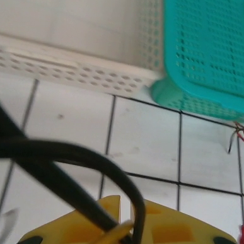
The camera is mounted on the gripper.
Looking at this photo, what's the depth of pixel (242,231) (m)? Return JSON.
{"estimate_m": 0.327}
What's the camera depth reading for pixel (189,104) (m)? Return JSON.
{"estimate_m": 0.312}
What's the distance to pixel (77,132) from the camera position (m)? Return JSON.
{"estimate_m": 0.297}
